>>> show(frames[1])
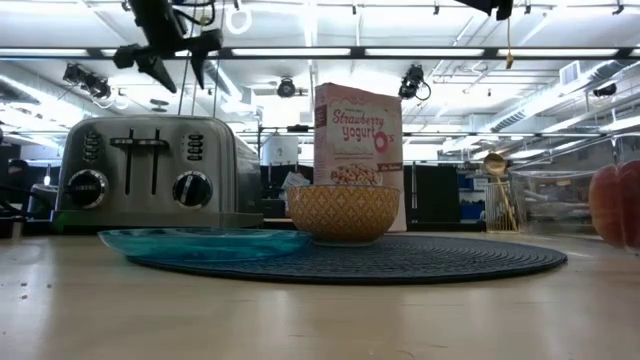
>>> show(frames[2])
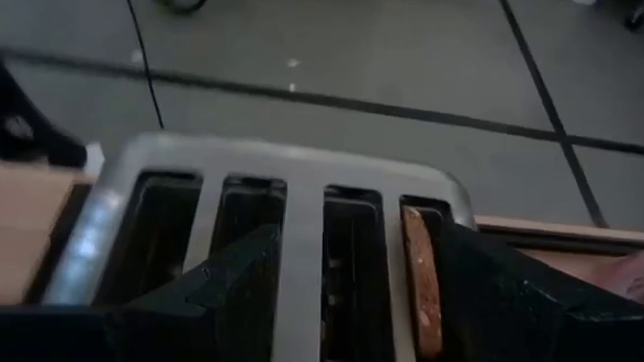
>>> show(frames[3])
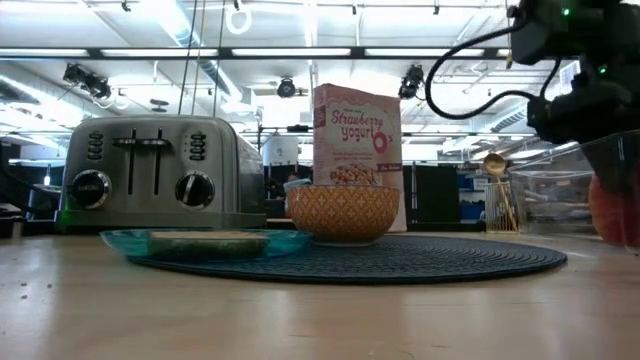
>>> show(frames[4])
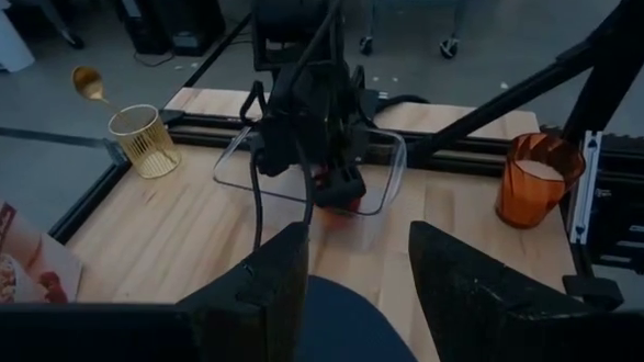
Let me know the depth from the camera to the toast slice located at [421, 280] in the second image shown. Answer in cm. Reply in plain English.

The toast slice located at [421, 280] in the second image shown sits about 18.5 cm away.

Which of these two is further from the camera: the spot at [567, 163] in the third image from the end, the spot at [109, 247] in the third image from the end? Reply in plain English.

The spot at [567, 163] in the third image from the end is deeper.

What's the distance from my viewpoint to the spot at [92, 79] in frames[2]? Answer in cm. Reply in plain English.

I'd estimate 154.9 cm.

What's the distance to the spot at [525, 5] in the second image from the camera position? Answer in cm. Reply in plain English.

That's 260.9 cm.

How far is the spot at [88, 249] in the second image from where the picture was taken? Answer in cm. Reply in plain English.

I'd estimate 17.8 cm.

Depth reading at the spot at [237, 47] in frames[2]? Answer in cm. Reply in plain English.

182.7 cm.

